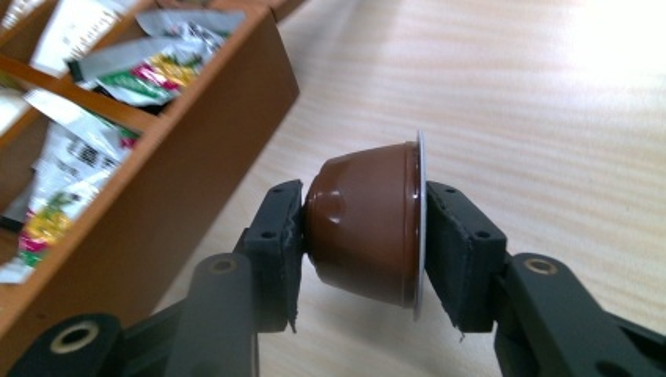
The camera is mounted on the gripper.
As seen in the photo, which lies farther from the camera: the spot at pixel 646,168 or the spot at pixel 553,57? the spot at pixel 553,57
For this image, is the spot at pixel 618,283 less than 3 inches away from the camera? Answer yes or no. no
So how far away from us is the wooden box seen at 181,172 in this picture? 5.1 inches
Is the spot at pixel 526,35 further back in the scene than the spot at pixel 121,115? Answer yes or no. yes
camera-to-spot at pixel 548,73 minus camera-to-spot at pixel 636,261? 1.7 inches
